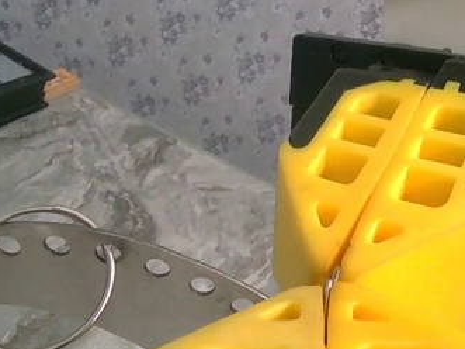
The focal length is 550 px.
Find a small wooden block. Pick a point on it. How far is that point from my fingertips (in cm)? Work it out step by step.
Where the fingertips would meet: pixel (322, 319), depth: about 9.3 cm
Small wooden block: pixel (65, 82), depth: about 66.0 cm
Forward = object depth - fingertip depth = 66.0 - 9.3 = 56.7 cm
Right of the fingertips: about -30.1 cm
Down from the fingertips: about -7.1 cm
Straight-line distance = sqrt(forward^2 + right^2 + down^2) = sqrt(56.7^2 + (-30.1)^2 + (-7.1)^2) = 64.6 cm
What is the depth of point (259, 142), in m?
0.764
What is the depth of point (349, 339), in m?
0.071
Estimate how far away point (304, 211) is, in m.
0.107
